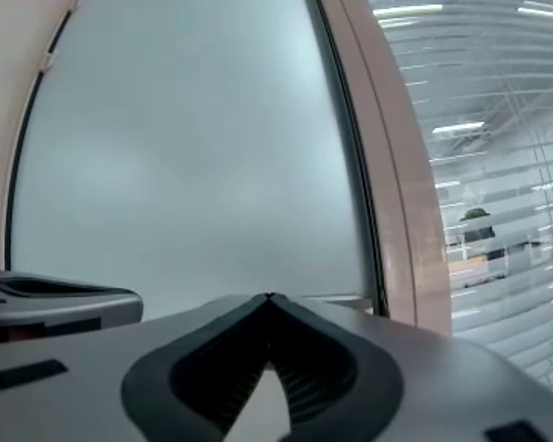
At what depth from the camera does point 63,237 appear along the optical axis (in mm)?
358

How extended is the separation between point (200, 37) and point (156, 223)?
30.6 cm

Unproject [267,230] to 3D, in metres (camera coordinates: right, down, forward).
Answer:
(-0.010, 0.011, 0.255)

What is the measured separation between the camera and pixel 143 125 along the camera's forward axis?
0.311 metres

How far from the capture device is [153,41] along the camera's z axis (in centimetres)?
32.3

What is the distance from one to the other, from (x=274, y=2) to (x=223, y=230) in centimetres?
35.4

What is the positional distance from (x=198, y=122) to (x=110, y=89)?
258mm

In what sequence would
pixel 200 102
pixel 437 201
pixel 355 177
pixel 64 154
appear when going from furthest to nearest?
pixel 64 154 → pixel 200 102 → pixel 355 177 → pixel 437 201

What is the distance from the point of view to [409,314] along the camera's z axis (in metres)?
0.185

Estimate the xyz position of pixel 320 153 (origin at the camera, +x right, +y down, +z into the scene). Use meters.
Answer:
(0.049, -0.074, 0.242)

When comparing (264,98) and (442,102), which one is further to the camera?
(264,98)

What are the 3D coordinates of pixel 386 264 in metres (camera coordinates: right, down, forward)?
(0.096, 0.040, 0.195)

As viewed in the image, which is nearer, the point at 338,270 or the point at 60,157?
the point at 338,270

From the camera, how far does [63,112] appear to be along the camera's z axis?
393 millimetres

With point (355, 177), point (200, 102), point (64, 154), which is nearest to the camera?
point (355, 177)

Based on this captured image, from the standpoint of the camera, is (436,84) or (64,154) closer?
(436,84)

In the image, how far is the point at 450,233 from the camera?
7.41 inches

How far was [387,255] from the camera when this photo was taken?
0.194 meters

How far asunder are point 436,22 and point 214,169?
1.123 ft

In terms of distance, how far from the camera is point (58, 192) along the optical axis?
0.371m

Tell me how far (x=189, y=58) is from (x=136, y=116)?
0.428ft

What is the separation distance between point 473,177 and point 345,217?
0.447ft

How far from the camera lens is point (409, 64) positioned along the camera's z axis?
0.635 ft
